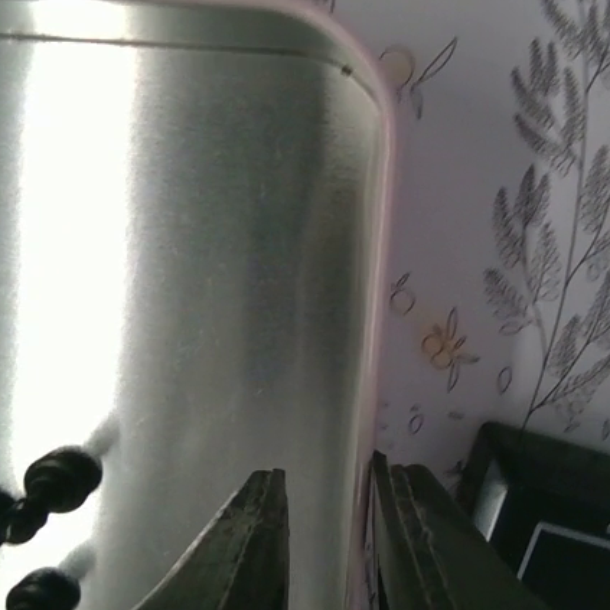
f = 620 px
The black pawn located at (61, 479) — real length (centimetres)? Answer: 2.6 cm
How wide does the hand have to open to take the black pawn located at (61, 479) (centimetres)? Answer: 1.3 cm
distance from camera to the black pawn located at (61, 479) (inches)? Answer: 5.8 in
